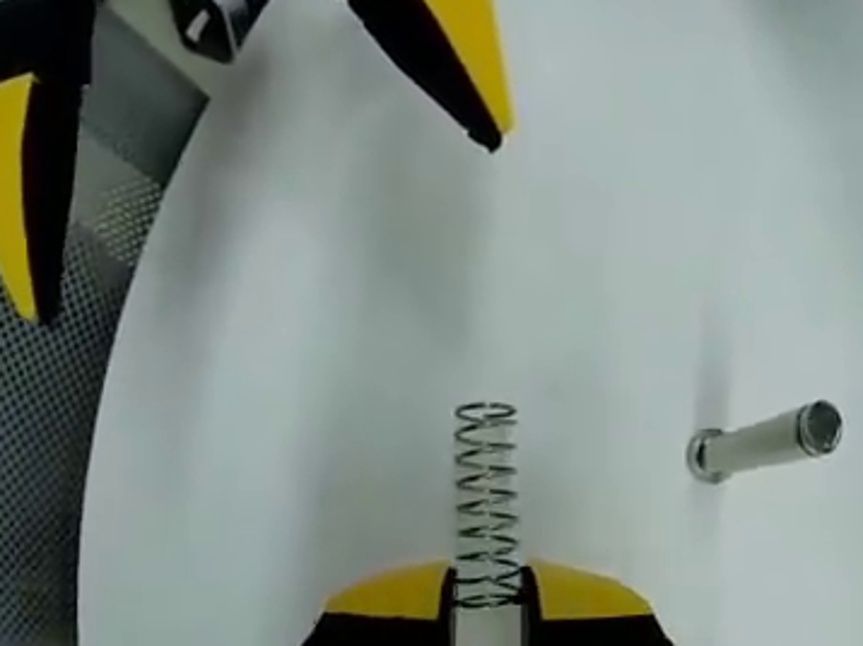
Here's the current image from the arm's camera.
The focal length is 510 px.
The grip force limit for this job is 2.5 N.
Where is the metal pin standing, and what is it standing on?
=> The metal pin stands on the white surface, at the right side of the photo.
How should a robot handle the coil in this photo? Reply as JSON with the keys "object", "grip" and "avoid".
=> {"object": "coil spring", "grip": "light, steady pinch at one end", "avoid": "squeezing hard enough to bend the coils"}
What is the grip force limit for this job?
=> The grip force limit is 2.5 N.
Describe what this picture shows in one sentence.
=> Yellow and black gripper fingers hold a thin metal coil spring over a white surface where a metal pin stands, with another pair of yellow and black tips at the upper left.
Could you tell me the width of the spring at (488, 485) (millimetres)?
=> 17 millimetres
